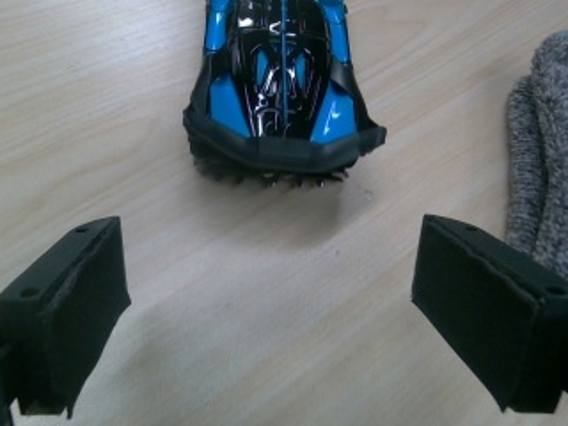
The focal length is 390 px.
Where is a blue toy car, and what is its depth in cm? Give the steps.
Position in the image: (277, 123)
Endpoints: (192, 92), (359, 92)
Size in pixels = 359 - 192 = 167 px
True size ≈ 6.2 cm
Depth = focal length × true size / size in pixels = 390 × 6.2 / 167 = 14.5 cm
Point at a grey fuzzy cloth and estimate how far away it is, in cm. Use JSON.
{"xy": [558, 219], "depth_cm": 14.2}
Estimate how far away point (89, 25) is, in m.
0.198
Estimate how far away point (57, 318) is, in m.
0.065
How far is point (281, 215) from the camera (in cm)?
15.2
